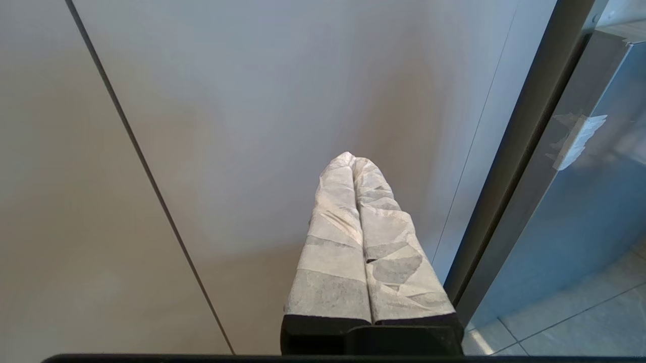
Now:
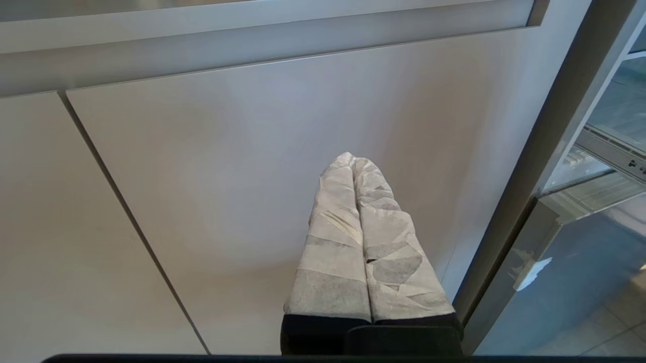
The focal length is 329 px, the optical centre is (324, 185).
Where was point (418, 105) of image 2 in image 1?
out of view
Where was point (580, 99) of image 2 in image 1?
out of view
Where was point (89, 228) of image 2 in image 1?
out of view
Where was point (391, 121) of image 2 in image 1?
out of view
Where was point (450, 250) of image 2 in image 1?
[476, 120]
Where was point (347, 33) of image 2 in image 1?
out of view
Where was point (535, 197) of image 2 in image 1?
[586, 36]
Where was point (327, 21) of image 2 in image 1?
out of view
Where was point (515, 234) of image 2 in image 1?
[555, 100]
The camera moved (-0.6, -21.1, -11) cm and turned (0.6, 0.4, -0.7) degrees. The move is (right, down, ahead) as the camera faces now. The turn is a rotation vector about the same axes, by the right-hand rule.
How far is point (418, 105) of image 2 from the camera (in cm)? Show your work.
In image 1: out of view, so can't triangulate
Depth: about 34.1 cm
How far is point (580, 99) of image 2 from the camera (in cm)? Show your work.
In image 1: out of view, so can't triangulate
Depth: about 44.6 cm
